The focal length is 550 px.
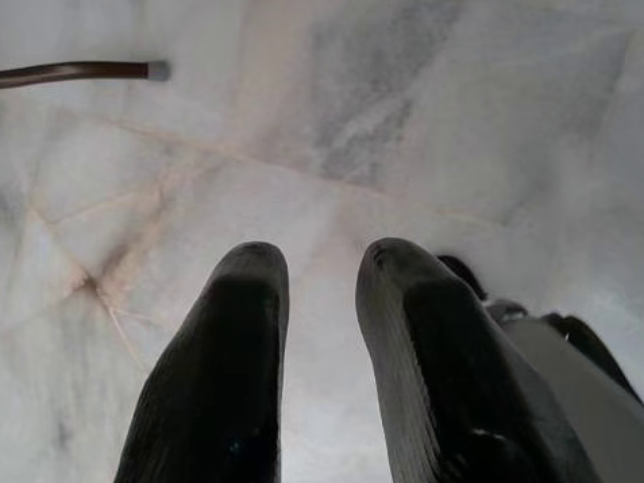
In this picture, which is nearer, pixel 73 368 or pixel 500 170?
pixel 500 170

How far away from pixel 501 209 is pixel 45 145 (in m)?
0.611

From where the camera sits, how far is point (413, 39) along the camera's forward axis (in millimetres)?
653

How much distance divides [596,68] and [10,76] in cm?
67.5

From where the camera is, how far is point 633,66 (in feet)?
2.016

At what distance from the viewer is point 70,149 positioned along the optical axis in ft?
2.434

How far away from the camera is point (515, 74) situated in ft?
2.081

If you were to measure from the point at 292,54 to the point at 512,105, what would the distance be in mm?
267

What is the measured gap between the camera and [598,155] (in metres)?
0.624

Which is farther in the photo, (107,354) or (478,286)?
(107,354)

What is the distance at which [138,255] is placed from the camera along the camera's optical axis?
72.5 cm

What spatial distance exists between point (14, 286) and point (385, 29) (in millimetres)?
616

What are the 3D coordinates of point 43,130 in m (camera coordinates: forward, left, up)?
(0.752, 0.393, 0.157)

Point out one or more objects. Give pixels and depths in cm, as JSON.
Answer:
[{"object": "tiled floor", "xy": [388, 103], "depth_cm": 66.0}]

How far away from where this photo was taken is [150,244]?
28.39 inches

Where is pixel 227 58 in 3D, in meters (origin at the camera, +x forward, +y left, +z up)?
(0.695, 0.121, 0.234)

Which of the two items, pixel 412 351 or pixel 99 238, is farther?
pixel 99 238

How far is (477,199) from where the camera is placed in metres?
0.646
